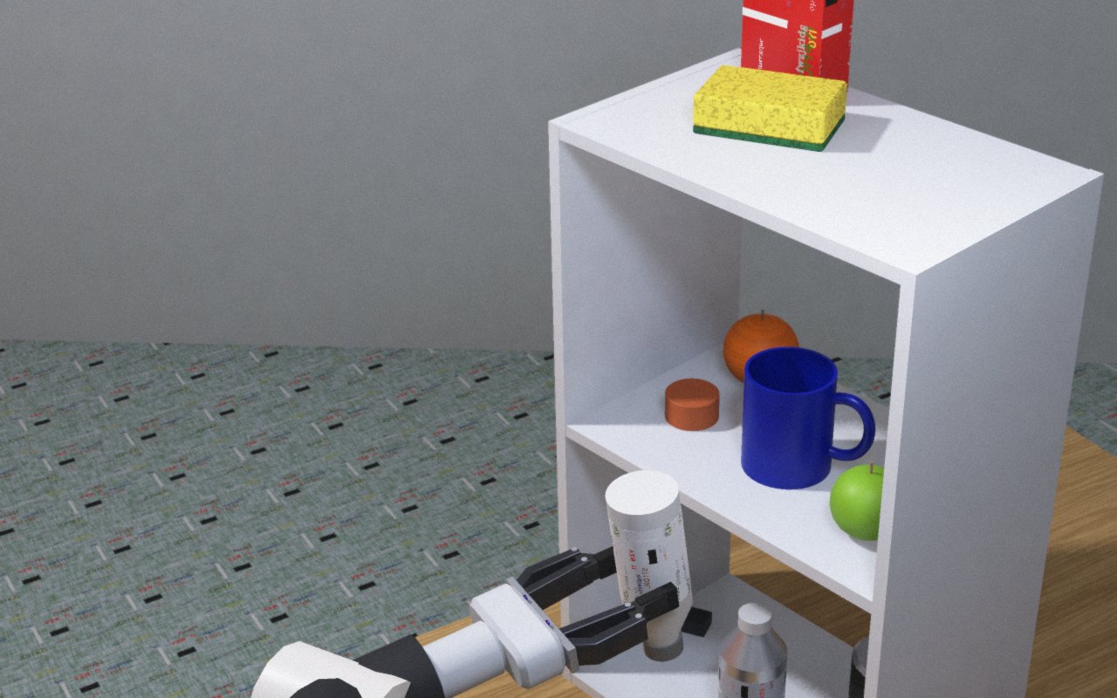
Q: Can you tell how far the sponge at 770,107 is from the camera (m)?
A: 1.38 m
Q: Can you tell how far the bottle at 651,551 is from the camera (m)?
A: 1.25 m
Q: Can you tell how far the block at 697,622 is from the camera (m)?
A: 1.77 m
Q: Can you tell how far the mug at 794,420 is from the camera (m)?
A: 1.45 m
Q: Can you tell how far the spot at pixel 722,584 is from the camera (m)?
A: 1.84 m
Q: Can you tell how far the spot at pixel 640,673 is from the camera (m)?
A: 1.73 m
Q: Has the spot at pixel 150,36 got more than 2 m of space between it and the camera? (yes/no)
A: yes
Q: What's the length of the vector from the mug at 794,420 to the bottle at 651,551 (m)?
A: 0.26 m
